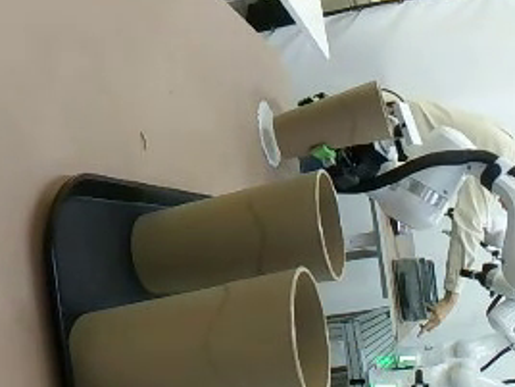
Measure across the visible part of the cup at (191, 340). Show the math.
Actual size ≈ 16.7 cm
Endpoints: (69, 344), (327, 337)
Size in pixels = √((327 − 69)² + (344 − 337)²) = 258 px
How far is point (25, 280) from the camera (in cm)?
40.6
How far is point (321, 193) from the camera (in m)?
0.501
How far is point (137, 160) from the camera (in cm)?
58.5
